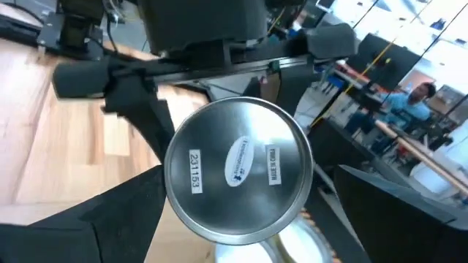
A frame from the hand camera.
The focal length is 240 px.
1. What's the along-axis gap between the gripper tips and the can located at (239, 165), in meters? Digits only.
0.007
